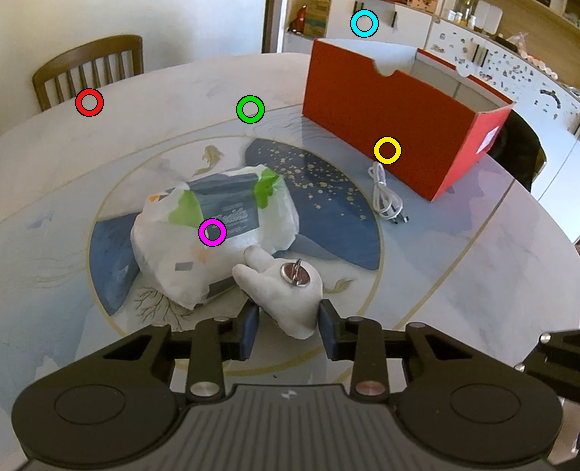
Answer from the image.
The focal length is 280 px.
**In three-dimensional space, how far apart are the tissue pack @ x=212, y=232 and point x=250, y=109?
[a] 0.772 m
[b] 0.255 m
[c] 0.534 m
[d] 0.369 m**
[b] 0.255 m

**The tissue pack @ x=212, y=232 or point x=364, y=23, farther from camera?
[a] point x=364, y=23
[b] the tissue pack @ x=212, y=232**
[a] point x=364, y=23

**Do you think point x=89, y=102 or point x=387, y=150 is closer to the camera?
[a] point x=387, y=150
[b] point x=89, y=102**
[a] point x=387, y=150

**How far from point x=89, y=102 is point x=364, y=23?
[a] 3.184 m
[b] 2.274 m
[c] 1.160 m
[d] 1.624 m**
[b] 2.274 m

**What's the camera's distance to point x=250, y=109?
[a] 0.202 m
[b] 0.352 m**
[b] 0.352 m

